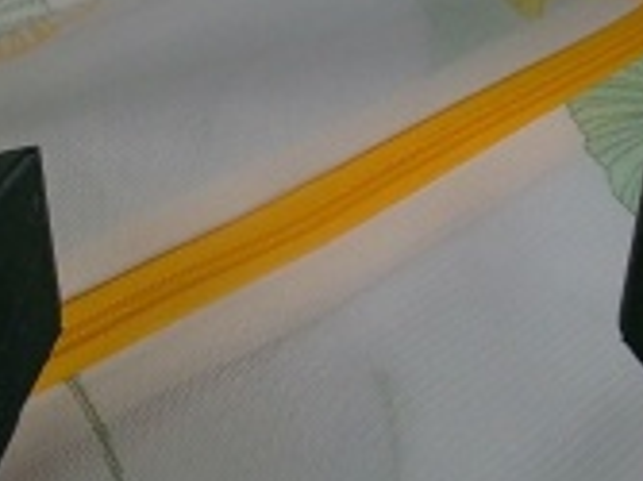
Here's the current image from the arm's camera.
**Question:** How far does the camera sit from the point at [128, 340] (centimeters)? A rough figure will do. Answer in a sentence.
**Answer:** The point at [128, 340] sits about 13 centimeters away.

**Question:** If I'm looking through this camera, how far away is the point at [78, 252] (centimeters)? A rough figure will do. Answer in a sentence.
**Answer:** It's 14 centimeters away.

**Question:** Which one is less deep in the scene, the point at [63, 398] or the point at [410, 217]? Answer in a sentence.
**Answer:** That's the point at [63, 398].

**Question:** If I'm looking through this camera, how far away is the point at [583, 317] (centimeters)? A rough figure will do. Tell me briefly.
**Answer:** Roughly 14 centimeters.

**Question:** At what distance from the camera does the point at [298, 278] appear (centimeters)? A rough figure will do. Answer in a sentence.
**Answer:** The point at [298, 278] sits about 14 centimeters away.

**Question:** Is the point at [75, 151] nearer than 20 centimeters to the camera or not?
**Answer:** yes

